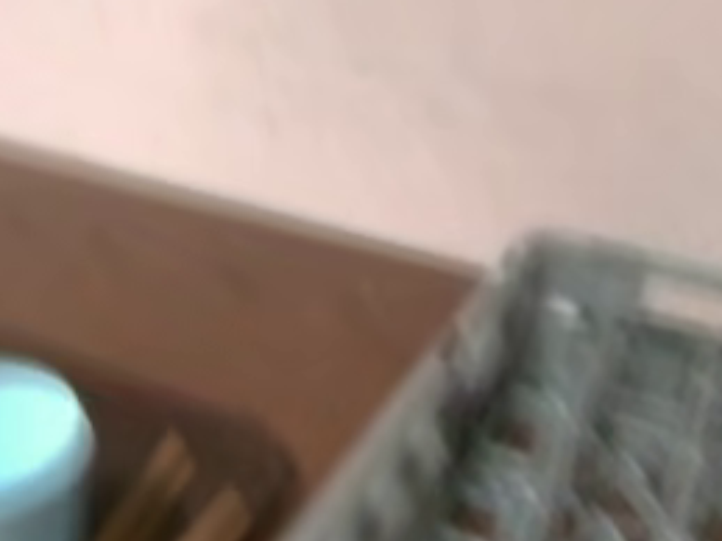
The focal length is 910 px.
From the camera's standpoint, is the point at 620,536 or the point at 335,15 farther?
the point at 335,15

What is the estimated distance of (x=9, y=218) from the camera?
27.54 inches

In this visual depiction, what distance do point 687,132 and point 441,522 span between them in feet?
1.038

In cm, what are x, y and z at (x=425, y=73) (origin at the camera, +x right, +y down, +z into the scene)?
(4.7, -14.0, 63.4)

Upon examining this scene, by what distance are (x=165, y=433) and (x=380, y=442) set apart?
0.605 feet

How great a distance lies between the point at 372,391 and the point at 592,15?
0.920 feet

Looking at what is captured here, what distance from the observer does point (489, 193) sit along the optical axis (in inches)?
25.61

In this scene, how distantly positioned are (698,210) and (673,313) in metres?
0.131

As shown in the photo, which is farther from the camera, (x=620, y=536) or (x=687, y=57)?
(x=687, y=57)

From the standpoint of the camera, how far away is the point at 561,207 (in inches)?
24.87

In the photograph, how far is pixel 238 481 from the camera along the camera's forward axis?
1.473ft

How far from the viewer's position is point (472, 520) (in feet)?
1.404

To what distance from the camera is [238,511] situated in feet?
1.415

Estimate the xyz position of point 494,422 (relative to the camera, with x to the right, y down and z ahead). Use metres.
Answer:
(0.072, 0.079, 0.484)

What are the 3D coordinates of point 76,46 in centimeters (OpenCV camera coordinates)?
(-23.2, -18.5, 74.6)

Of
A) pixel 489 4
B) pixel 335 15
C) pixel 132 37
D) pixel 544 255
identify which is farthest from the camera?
pixel 132 37

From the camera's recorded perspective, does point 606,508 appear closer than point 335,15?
Yes

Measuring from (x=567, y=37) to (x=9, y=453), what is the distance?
0.418m

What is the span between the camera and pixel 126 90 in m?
0.743

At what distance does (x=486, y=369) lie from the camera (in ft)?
1.520

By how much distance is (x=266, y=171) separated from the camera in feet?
2.357

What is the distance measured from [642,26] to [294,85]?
260mm

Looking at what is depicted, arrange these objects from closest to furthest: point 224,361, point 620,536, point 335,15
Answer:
1. point 620,536
2. point 224,361
3. point 335,15
